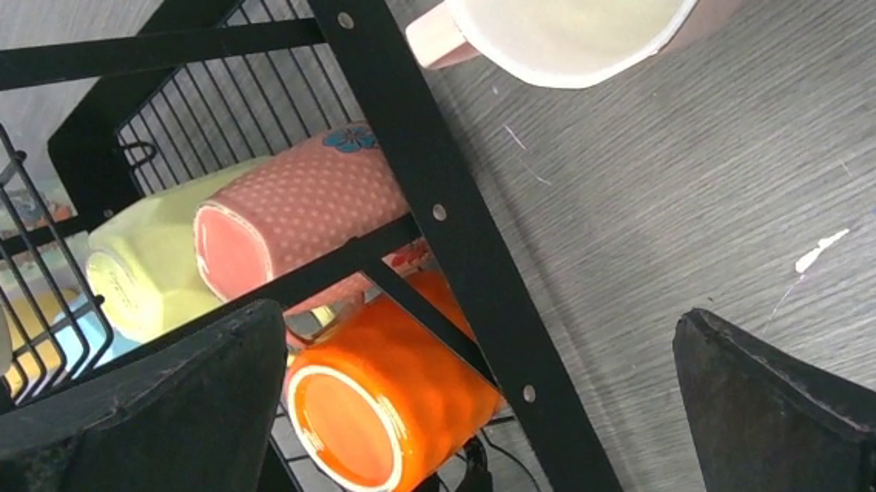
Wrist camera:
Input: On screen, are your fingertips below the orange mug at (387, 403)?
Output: Nope
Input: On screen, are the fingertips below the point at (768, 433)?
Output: Nope
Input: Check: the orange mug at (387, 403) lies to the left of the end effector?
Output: Yep
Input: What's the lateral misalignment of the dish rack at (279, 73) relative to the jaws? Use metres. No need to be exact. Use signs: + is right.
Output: -0.12
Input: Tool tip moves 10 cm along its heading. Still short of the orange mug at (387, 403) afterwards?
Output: Nope
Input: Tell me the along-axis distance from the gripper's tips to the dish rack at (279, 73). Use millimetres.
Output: 251
